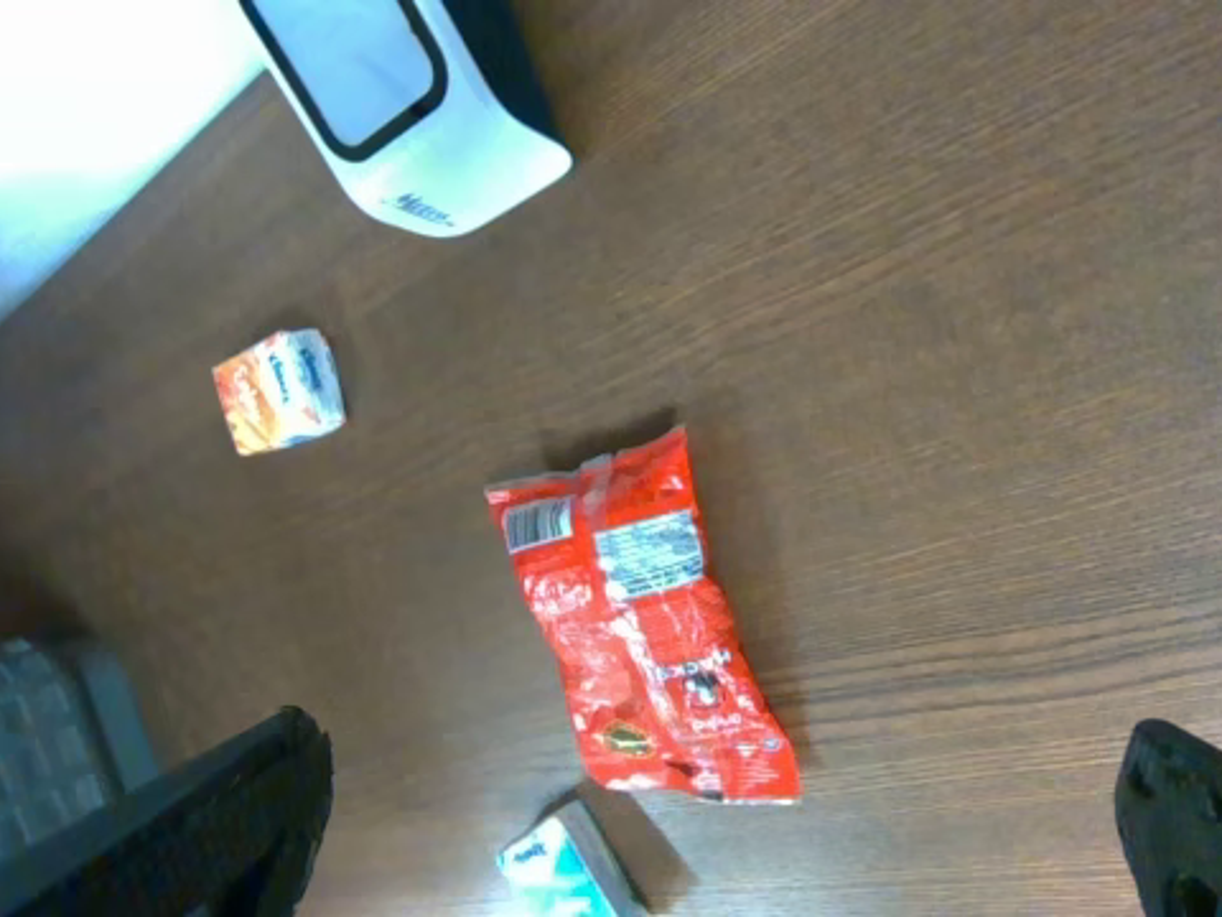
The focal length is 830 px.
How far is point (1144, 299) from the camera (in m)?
0.279
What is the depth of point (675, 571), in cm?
34.3
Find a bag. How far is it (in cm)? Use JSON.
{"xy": [673, 724], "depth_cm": 36.2}
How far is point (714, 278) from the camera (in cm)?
35.1
